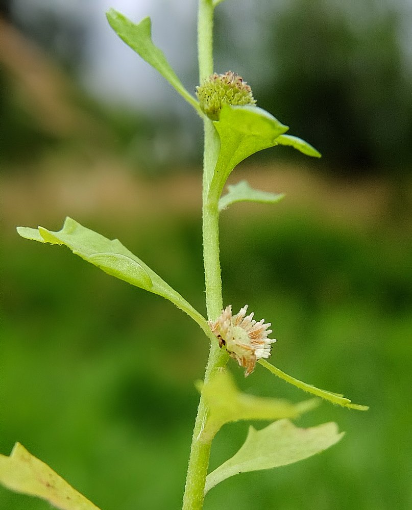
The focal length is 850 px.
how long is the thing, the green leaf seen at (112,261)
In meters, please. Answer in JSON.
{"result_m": 0.014}
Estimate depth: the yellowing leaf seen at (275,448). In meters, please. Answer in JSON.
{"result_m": 0.055}
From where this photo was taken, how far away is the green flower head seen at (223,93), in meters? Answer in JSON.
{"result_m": 0.058}
